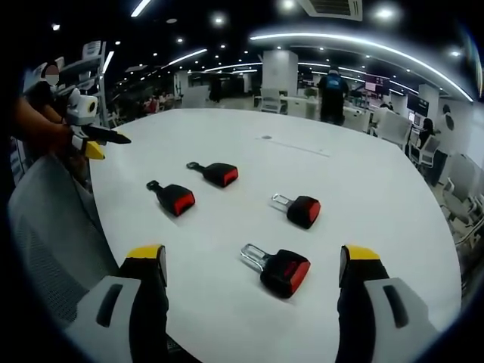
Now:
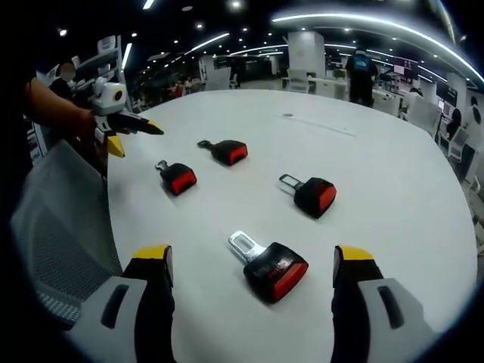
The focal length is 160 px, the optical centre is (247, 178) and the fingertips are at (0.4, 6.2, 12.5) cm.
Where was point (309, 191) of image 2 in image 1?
[300, 207]
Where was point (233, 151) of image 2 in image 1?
[226, 174]
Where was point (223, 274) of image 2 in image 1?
[239, 282]
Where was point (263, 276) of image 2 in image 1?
[279, 276]
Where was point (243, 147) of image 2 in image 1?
[234, 169]
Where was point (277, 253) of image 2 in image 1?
[286, 257]
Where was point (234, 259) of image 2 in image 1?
[247, 267]
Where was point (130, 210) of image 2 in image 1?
[128, 229]
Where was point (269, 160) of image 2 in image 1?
[257, 182]
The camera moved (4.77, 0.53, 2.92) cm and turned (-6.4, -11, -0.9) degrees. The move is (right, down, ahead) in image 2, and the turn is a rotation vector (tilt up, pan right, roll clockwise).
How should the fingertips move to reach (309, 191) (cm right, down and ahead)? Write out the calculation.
Same point in image 1: (300, 207)
Lens distortion: small
Without the rotation = (300, 207) rotated by (6.4, 11, 0.9) degrees = (335, 192)
Shift in x = 335 - 309 = 26 px
Pixels from centre = 335 - 247 = 88 px
Depth = (focal length × move right - pixels from centre × move ahead) / shift = (160 × 4.77 - 88 × 2.92) / 26 = (763.2 - 256.96) / 26 = 506.24 / 26 = 19.5 cm
Right of the camera ≈ 8.0 cm
Down from the camera ≈ 1.6 cm
From the fingertips = (right, down, depth) - fingertips = (8.0, 1.6, 19.5) - (0.4, 6.2, 12.5) = (7.6, -4.6, 7.0) cm
If I closed now, would that point be between the fingertips? no
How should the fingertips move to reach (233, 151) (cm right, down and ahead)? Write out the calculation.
Same point in image 1: (226, 174)
Lens distortion: small
Without the rotation = (226, 174) rotated by (6.4, 11, 0.9) degrees = (257, 156)
Shift in x = 257 - 233 = 24 px
Pixels from centre = 257 - 247 = 10 px
Depth = (focal length × move right - pixels from centre × move ahead) / shift = (160 × 4.77 - 10 × 2.92) / 24 = (763.2 - 29.2) / 24 = 734 / 24 = 30.6 cm
Right of the camera = (x - centre x) × depth / focal length = (233 - 247) × 30.6 / 160 = -2.7 cm
Down from the camera = (y - centre y) × depth / focal length = (151 - 178) × 30.6 / 160 = -5.2 cm
From the fingertips = (right, down, depth) - fingertips = (-2.7, -5.2, 30.6) - (0.4, 6.2, 12.5) = (-3.1, -11.4, 18.1) cm
If I closed now, would that point be between the fingertips? no
